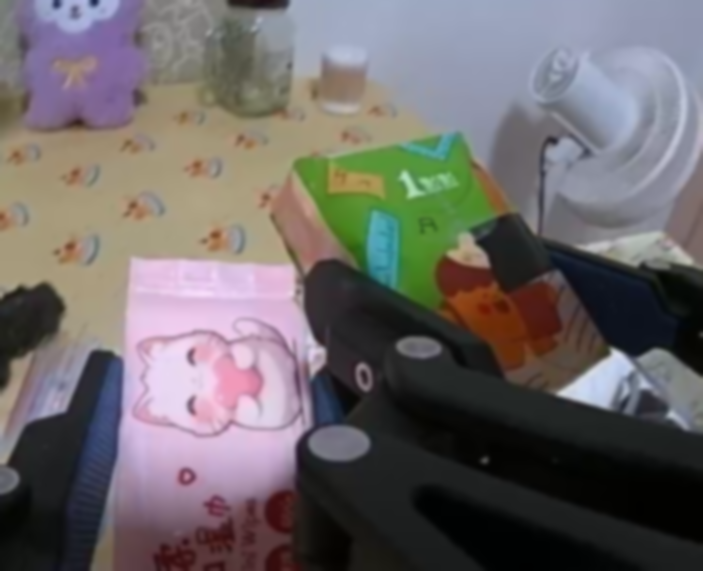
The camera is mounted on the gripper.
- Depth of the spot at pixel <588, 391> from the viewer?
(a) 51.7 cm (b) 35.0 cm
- b
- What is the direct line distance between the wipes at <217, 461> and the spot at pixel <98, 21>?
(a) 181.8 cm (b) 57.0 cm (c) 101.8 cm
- b
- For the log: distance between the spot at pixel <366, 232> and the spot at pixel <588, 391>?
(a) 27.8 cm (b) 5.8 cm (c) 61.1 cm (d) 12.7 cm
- a
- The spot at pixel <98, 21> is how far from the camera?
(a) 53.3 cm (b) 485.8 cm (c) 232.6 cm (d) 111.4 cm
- a
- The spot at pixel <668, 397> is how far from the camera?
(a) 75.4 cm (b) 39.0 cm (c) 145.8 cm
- b
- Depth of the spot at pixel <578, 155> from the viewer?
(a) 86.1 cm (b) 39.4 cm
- a
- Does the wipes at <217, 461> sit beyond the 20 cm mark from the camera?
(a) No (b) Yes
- a
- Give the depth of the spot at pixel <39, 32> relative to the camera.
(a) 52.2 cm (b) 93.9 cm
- a
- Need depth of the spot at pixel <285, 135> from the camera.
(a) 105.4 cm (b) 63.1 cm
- b
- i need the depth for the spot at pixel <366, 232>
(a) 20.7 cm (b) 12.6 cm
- b
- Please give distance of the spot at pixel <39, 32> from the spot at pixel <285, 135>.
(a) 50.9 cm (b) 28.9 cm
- b
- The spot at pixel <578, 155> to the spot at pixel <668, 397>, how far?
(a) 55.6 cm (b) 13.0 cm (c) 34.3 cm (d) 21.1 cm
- a
